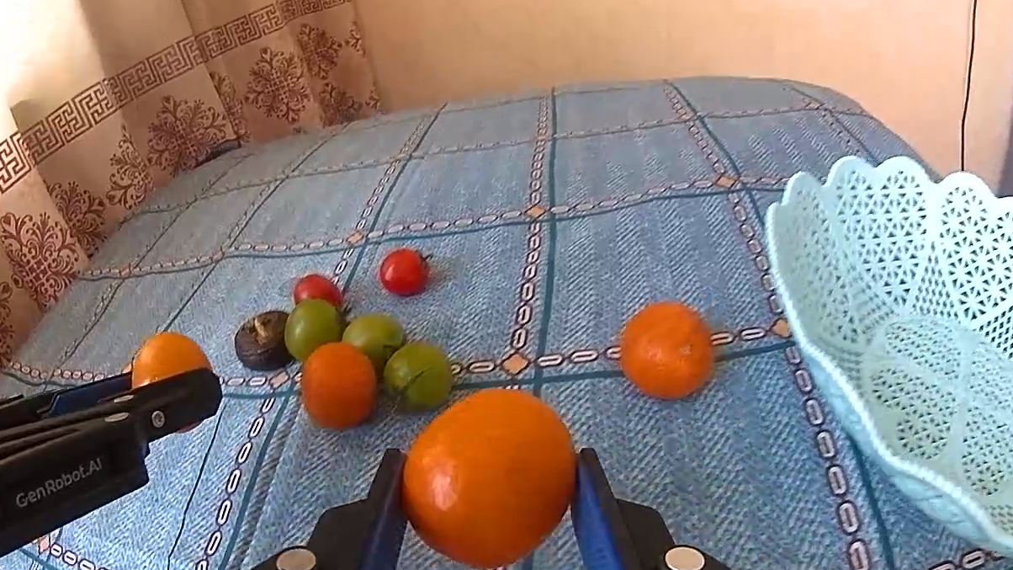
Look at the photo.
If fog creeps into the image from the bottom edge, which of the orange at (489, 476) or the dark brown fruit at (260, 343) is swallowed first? the orange
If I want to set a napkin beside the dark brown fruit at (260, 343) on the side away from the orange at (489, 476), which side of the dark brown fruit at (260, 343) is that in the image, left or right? left
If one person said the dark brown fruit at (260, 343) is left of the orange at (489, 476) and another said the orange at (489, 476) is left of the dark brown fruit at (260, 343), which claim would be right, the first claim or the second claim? the first claim
